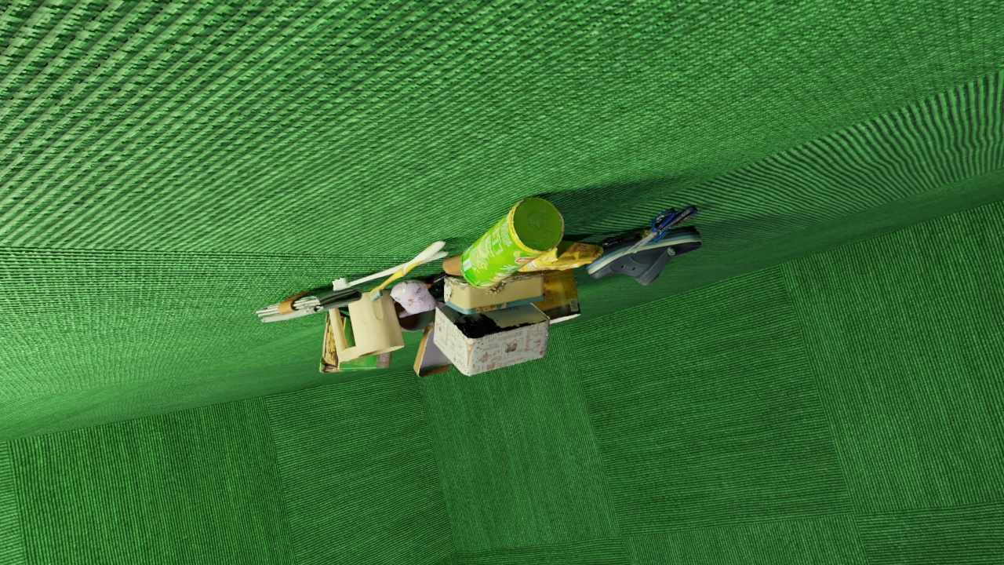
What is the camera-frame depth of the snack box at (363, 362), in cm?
135.4
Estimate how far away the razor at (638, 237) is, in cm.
128.0
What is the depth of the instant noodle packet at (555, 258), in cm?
121.8
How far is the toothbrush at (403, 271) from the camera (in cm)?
104.5
